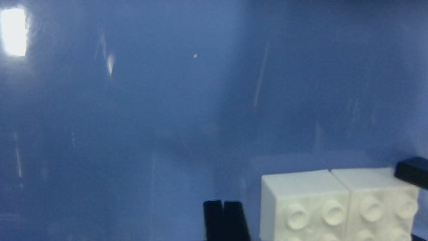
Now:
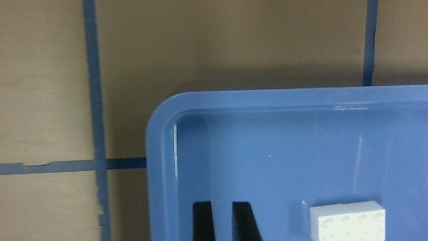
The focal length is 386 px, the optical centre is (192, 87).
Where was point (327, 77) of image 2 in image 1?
out of view
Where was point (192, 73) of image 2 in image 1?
out of view
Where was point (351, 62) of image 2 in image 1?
out of view
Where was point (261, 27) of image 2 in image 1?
out of view
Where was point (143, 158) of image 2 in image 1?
out of view
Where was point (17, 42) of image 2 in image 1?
out of view
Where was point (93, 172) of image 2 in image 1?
out of view
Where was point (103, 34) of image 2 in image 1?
out of view
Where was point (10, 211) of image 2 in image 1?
out of view
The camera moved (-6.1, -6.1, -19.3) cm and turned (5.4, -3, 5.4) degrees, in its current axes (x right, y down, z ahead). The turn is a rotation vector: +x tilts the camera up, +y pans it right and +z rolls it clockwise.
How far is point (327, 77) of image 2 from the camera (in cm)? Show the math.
In image 1: out of view, so can't triangulate
Estimated depth ≈ 34.5 cm
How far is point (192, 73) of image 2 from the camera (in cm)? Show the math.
In image 1: out of view, so can't triangulate
Estimated depth ≈ 33.1 cm
